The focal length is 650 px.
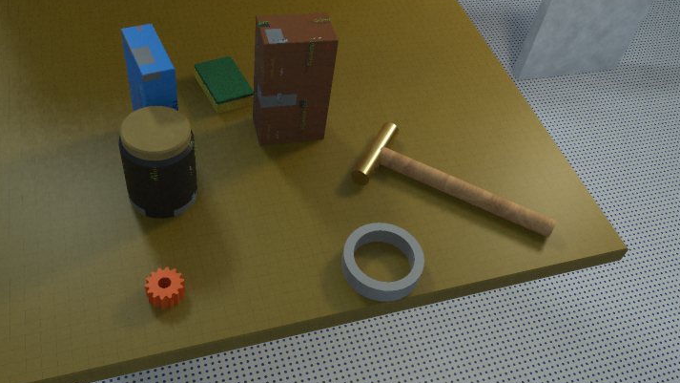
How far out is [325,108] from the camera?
89.9 cm

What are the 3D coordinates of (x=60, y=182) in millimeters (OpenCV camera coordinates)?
(-353, -11, 841)

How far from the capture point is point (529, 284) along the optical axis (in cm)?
191.8

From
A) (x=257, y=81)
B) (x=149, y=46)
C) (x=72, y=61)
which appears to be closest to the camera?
(x=149, y=46)

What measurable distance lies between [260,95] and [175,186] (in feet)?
0.558

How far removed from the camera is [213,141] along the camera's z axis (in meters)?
0.918

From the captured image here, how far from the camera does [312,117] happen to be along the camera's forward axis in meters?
0.907

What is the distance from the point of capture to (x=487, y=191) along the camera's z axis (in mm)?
891

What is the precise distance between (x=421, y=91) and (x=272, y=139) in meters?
0.271

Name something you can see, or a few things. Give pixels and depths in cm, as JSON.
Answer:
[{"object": "box", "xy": [293, 76], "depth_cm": 84.0}, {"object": "jar", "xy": [158, 161], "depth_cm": 74.5}, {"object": "gear", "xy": [165, 287], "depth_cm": 76.3}]

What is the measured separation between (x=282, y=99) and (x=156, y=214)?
0.218 metres

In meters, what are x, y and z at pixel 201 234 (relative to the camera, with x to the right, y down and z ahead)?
(-0.171, 0.053, 0.816)

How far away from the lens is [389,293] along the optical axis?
30.44 inches

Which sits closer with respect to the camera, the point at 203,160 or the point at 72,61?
the point at 203,160

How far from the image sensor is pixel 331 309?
77.0cm

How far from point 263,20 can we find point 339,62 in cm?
26.3

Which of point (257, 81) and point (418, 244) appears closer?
point (418, 244)

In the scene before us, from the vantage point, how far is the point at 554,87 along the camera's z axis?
253.6 cm
